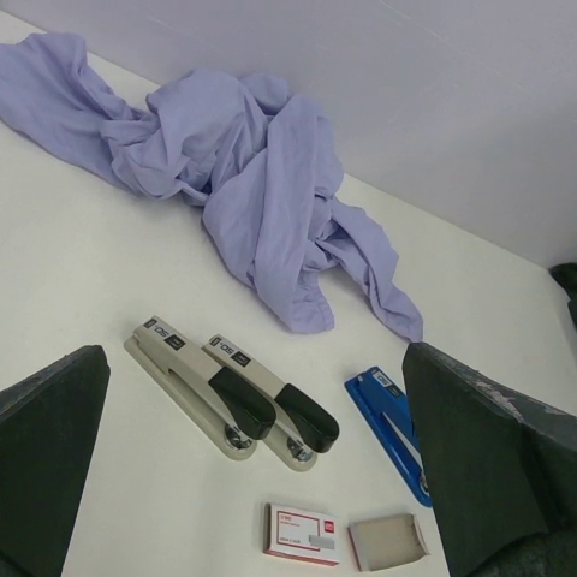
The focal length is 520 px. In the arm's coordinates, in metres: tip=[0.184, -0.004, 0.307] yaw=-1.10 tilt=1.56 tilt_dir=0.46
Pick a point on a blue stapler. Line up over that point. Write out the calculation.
Blue stapler: pixel (379, 397)
Spot straight below the gripper: (74, 561)
Offset right in the picture ≈ 0.270 m
Offset up in the picture ≈ 0.170 m
Picture right, in the arm's axes = (cos(yaw), sin(yaw)) = (cos(-1.10), sin(-1.10)) = (0.454, -0.891)
Picture up, in the arm's axes = (-sin(yaw), cos(yaw)) = (0.891, 0.454)
Move = offset right × picture right + offset up × picture up = 0.270 × (0.454, -0.891) + 0.170 × (0.891, 0.454) = (0.274, -0.163) m
Target = tip + move = (0.184, -0.004) + (0.274, -0.163) = (0.458, -0.167) m
Distance to move = √(0.274² + (-0.163)²) = 0.319 m
Lined up before moving (within 0.02 m)? 0.319 ≥ 0.02, so no
